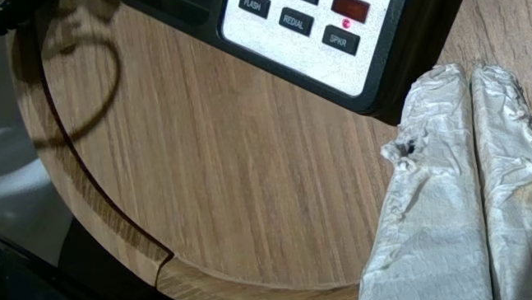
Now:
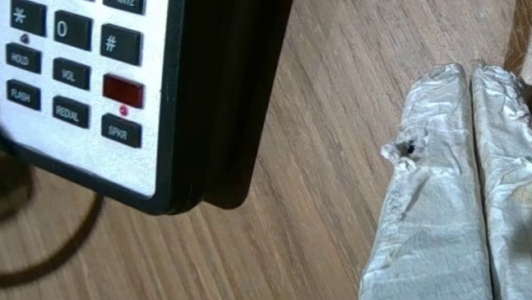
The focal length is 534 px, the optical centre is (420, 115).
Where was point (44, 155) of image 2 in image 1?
[261, 56]
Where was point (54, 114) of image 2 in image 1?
[280, 21]
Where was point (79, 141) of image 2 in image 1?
[298, 46]
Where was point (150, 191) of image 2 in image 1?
[355, 92]
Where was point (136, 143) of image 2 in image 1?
[352, 51]
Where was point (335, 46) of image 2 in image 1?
[512, 2]
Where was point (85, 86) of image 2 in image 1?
[315, 1]
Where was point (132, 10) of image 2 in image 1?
out of view
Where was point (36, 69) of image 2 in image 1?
out of view
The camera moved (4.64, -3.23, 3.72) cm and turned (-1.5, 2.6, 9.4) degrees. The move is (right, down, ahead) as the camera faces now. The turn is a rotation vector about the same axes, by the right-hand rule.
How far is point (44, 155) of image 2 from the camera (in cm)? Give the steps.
Same point in image 1: (261, 56)
Lens distortion: small
Without the rotation = (261, 56) rotated by (1.5, -2.6, -9.4) degrees = (225, 70)
Shift in x = 225 - 44 = 181 px
Pixels from centre = 225 - 420 = -195 px
Depth = (focal length × move right - pixels from centre × move ahead) / shift = (534 × 4.64 - (-195) × 3.72) / 181 = (2477.76 - (-725.4)) / 181 = 3203.16 / 181 = 17.7 cm
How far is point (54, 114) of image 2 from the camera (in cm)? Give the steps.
Same point in image 1: (280, 21)
Lens distortion: small
Without the rotation = (280, 21) rotated by (1.5, -2.6, -9.4) degrees = (238, 32)
Shift in x = 238 - 54 = 184 px
Pixels from centre = 238 - 420 = -182 px
Depth = (focal length × move right - pixels from centre × move ahead) / shift = (534 × 4.64 - (-182) × 3.72) / 184 = (2477.76 - (-677.04)) / 184 = 3154.8 / 184 = 17.1 cm
